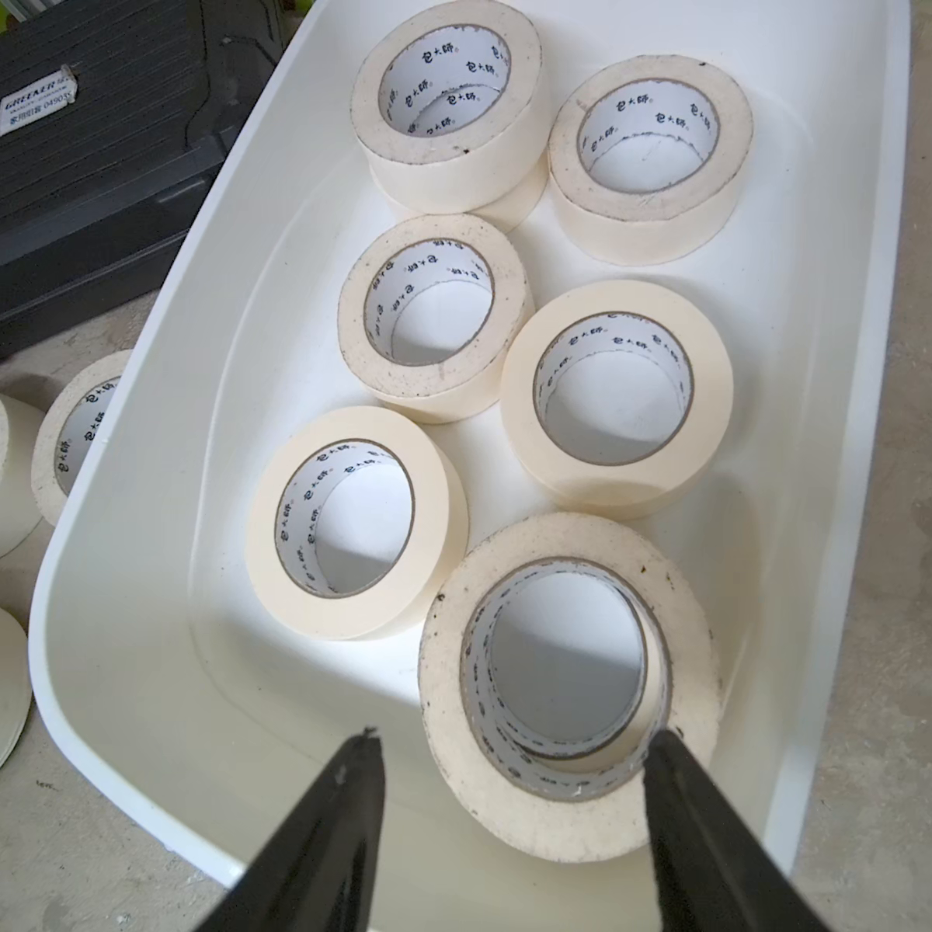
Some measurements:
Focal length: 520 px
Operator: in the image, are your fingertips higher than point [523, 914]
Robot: Yes.
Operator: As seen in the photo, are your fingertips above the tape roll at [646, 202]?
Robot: No.
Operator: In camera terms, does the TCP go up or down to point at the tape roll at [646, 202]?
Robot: That's a move up.
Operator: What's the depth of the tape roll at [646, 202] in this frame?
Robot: I'd say 0.291 metres.
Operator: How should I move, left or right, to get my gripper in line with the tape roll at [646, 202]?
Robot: The tape roll at [646, 202]? right.
